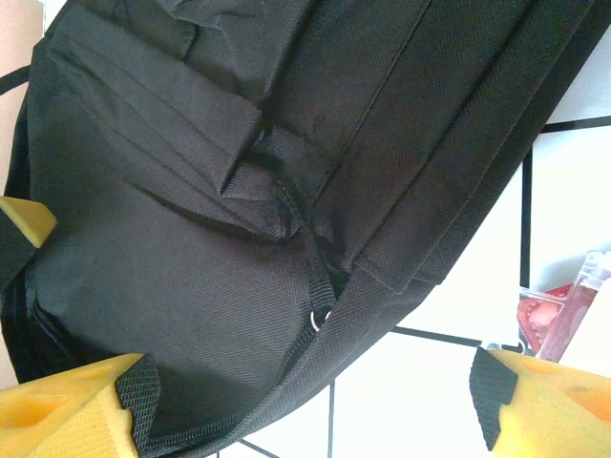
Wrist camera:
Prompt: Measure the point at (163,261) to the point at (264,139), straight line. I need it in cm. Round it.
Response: I get 9cm.

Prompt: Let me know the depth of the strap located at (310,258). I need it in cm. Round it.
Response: The strap located at (310,258) sits about 15cm away.

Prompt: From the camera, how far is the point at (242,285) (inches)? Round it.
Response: Roughly 7in from the viewpoint.

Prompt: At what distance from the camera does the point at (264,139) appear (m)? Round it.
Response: 0.17m.

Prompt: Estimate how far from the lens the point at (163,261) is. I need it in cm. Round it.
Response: Depth: 21cm.

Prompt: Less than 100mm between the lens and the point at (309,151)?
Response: No

